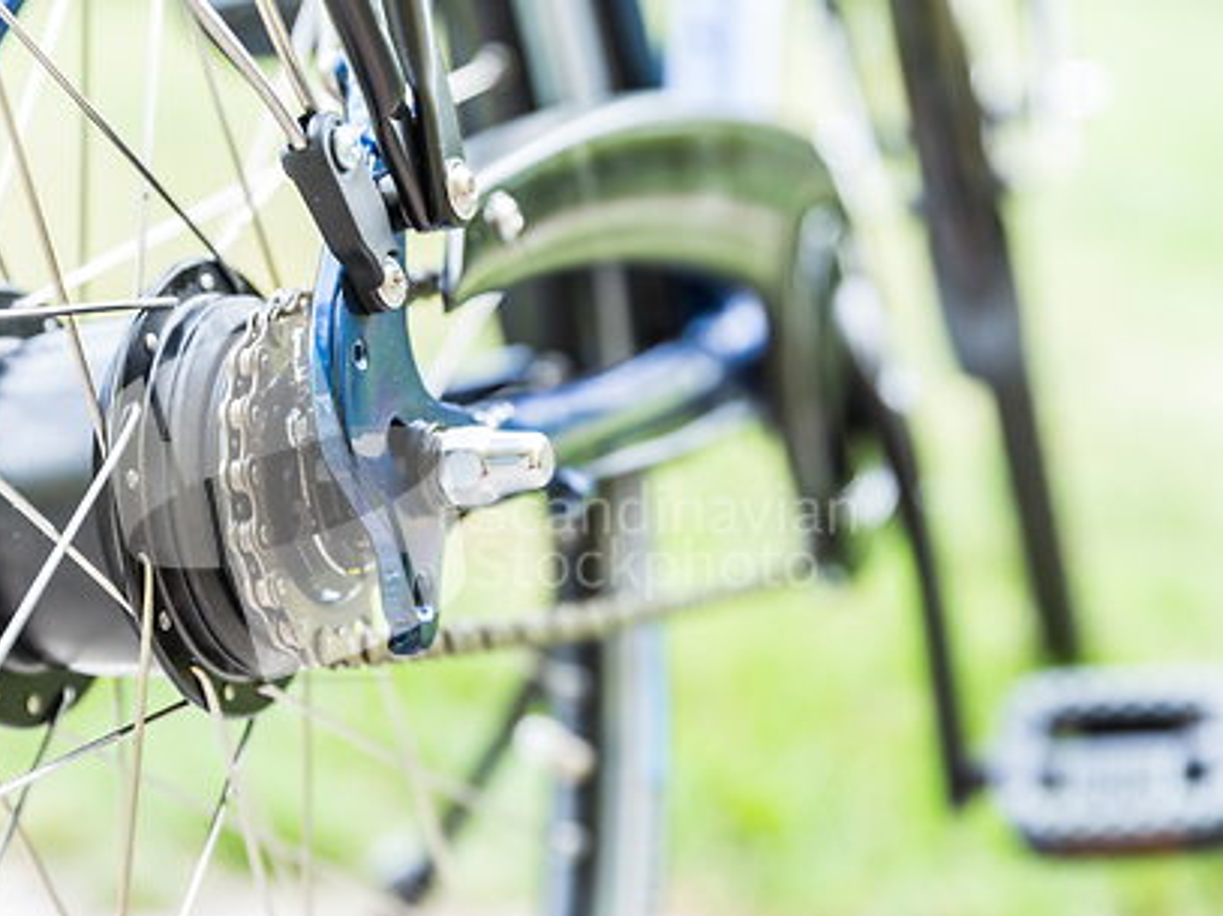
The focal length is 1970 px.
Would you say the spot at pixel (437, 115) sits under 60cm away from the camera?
yes
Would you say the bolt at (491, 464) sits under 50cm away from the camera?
yes
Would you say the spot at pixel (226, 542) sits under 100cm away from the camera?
yes
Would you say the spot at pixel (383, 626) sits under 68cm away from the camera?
yes
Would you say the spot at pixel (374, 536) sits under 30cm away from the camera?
no
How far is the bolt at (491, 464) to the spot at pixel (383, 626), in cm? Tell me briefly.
The straight-line distance between the bolt at (491, 464) and the spot at pixel (383, 626) is 4.2cm.
